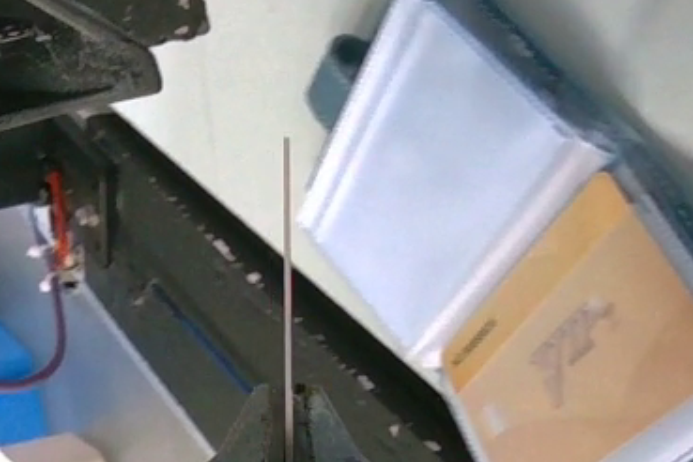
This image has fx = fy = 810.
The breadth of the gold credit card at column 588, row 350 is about 5 centimeters.
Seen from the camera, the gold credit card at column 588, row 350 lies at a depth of 19 centimeters.
